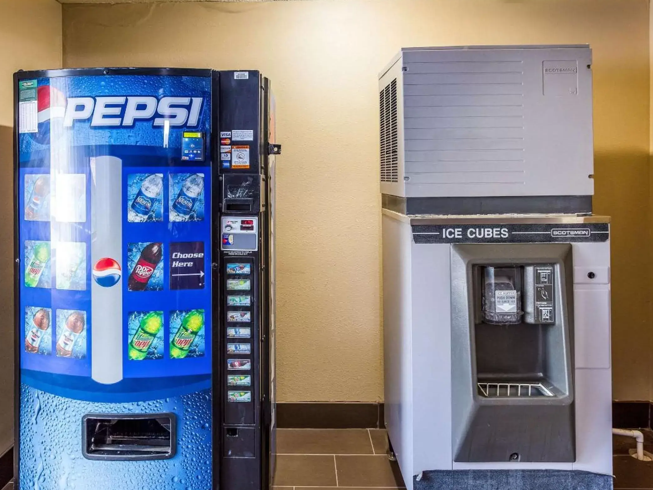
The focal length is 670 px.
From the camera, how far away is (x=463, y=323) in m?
2.35

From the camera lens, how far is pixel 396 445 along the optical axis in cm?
287

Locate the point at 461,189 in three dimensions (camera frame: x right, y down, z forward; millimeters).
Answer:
(482, -199, 2441)

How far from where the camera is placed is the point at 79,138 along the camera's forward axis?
2167 mm

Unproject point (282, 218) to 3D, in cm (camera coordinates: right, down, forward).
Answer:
(-23, -14, 350)

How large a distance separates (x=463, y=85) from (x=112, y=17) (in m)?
1.99

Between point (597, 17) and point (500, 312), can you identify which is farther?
point (597, 17)

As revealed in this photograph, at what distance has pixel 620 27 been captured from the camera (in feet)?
11.5

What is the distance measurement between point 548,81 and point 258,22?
63.8 inches

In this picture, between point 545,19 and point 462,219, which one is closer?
point 462,219

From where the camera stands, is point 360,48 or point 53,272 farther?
point 360,48

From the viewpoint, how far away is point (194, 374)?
7.47ft

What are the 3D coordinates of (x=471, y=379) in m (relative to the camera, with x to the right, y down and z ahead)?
(0.49, 0.46, 2.34)

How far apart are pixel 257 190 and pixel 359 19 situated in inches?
61.5

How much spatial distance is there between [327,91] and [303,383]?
1.52 meters

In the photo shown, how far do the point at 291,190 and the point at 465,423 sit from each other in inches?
62.8

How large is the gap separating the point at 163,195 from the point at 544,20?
90.2 inches

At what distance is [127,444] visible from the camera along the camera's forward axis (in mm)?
2320

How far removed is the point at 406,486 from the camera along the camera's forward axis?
8.53ft

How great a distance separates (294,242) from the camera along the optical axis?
3.51m

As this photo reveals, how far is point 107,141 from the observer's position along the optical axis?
2.16 m
